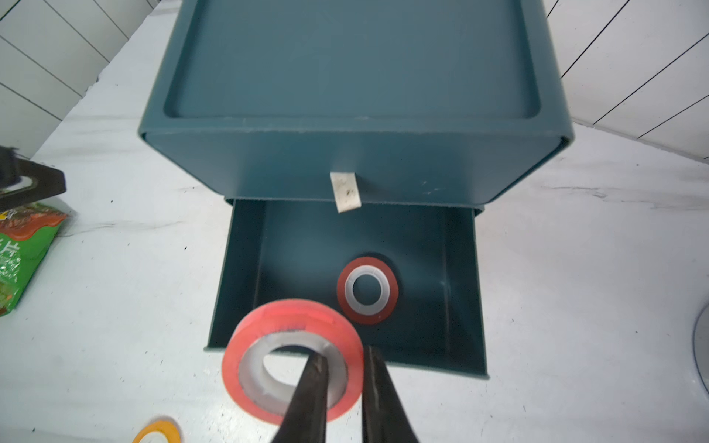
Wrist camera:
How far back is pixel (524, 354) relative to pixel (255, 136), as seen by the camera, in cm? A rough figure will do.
16 centimeters
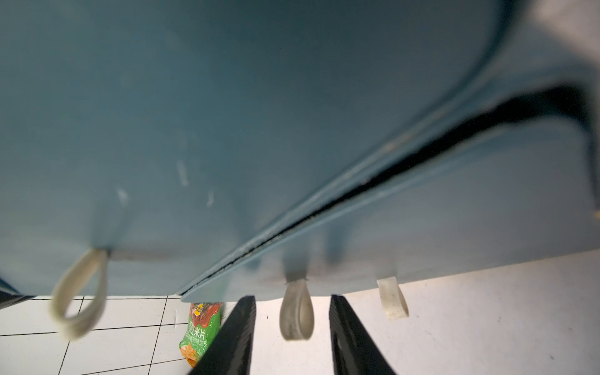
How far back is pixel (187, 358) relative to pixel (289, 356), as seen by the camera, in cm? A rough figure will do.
19 centimeters
